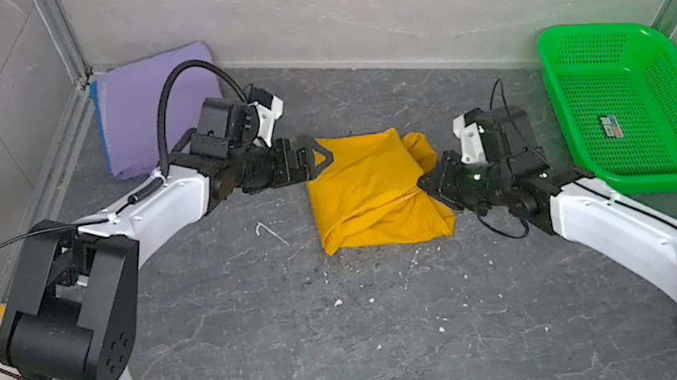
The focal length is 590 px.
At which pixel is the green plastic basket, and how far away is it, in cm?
(633, 123), 114.1 cm
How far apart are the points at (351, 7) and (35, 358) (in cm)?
83.8
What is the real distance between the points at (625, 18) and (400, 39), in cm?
45.2
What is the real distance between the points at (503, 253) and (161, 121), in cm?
58.9
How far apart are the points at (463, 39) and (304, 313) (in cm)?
63.9
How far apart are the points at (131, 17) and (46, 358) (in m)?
0.812
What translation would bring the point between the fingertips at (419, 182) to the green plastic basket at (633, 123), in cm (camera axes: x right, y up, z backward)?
44.8, 9.1, -23.1
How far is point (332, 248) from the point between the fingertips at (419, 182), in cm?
17.8
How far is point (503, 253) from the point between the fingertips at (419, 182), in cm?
19.7
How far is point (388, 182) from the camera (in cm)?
100.9
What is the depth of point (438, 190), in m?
0.798
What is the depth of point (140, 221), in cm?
54.9
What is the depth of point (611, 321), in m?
0.897
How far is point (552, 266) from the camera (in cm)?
95.4
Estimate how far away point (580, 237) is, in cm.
62.5
